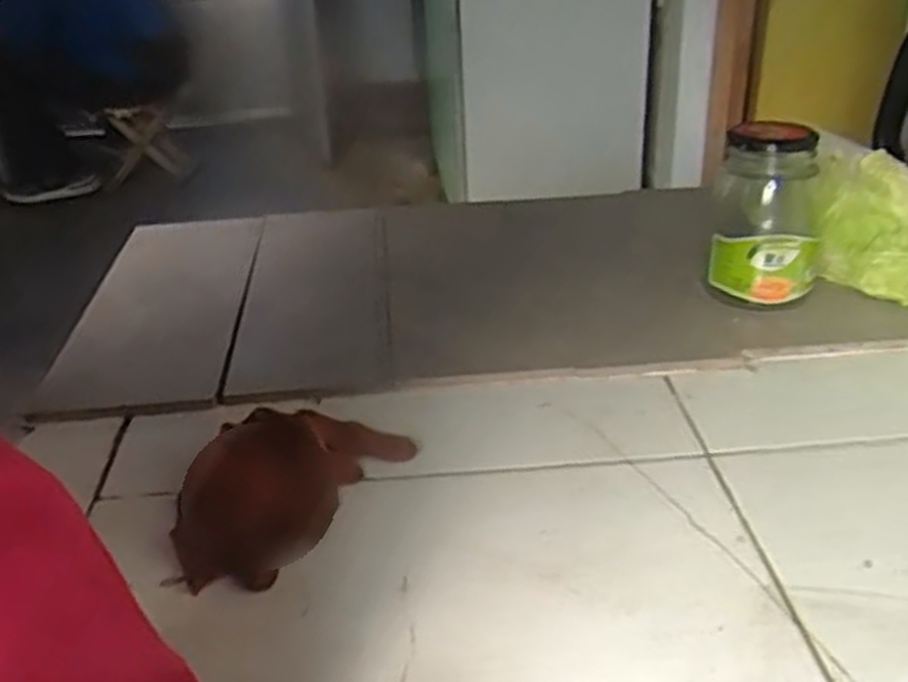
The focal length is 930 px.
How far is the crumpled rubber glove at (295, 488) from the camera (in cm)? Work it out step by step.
Edge pixels: (161, 583), (342, 419)
True size: about 15.1 cm
Size in pixels = sqrt((342 - 161)^2 + (583 - 419)^2) = 244 px
Depth = focal length * true size / size in pixels = 930 * 15.1 / 244 = 57.6 cm
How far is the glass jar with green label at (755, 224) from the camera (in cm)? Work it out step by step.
Edge pixels: (776, 120), (757, 307)
True size: about 15.5 cm
Size in pixels = sqrt((776 - 757)^2 + (307 - 120)^2) = 188 px
Depth = focal length * true size / size in pixels = 930 * 15.5 / 188 = 76.7 cm
